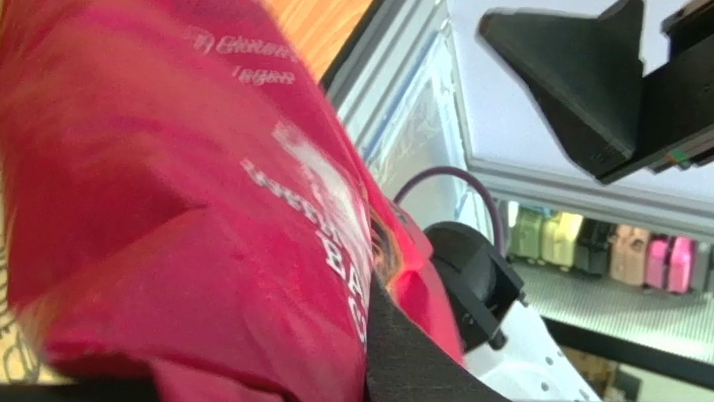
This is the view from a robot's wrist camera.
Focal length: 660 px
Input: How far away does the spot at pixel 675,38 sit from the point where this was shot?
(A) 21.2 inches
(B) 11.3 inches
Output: B
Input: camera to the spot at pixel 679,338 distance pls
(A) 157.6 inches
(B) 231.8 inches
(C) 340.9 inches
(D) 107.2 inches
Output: A
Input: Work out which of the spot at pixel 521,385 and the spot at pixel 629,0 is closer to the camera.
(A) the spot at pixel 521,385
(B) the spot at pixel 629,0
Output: B
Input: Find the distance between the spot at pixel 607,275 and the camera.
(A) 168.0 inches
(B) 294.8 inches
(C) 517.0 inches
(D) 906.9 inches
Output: A
